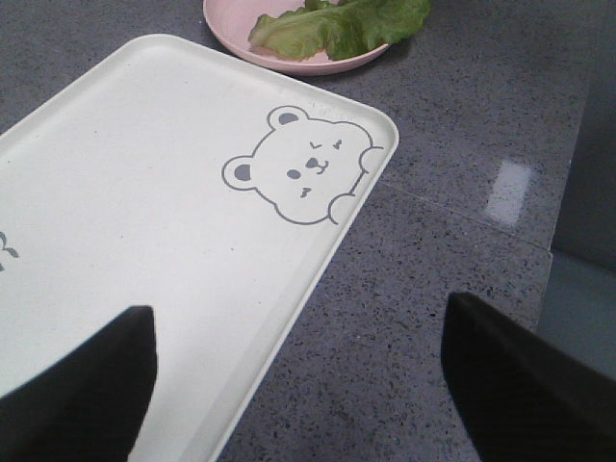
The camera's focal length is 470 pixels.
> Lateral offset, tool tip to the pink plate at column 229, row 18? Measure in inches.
The TCP must translate sideways to align with the pink plate at column 229, row 18, by 2.4 in left.
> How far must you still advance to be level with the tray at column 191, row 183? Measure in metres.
In the gripper's forward direction, the gap from the tips to the tray at column 191, row 183 measures 0.240 m.
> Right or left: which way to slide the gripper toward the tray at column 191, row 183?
The lateral correction needed for the tray at column 191, row 183 is to the left.
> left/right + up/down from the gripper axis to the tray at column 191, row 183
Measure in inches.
The alignment correction needed for the tray at column 191, row 183 in the gripper frame is 3.0 in left and 1.6 in down.
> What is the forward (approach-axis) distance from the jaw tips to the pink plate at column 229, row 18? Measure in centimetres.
The pink plate at column 229, row 18 lies ahead of the gripper tips, along the gripper axis, by 41.2 cm.
